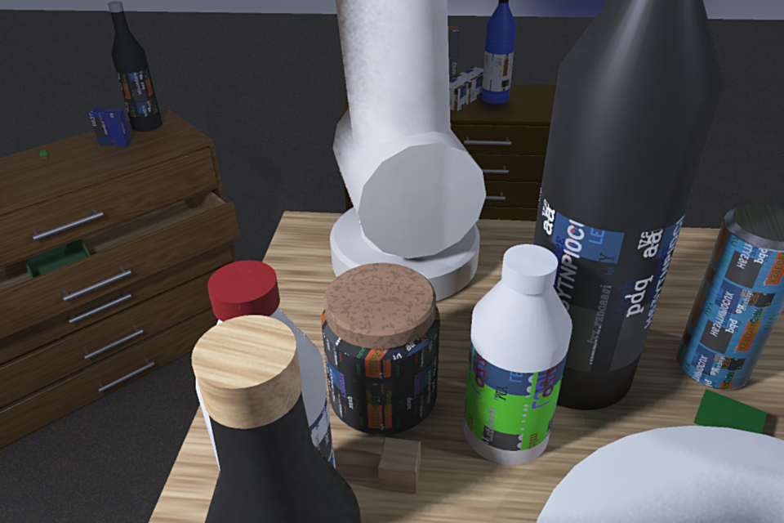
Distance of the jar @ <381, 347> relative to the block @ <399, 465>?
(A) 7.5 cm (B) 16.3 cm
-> A
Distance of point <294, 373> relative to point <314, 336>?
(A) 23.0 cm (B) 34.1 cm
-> B
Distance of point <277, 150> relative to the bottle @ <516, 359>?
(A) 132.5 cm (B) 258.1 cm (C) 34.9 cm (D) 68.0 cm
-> B
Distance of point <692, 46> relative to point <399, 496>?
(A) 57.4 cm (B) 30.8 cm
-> B
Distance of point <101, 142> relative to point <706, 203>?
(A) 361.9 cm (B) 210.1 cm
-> B
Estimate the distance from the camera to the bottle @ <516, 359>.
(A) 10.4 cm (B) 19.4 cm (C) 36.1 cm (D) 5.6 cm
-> C
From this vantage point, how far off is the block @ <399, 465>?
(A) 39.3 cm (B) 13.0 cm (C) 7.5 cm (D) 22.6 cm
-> A
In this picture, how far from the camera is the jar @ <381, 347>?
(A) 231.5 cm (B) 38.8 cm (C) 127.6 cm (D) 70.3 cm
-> B
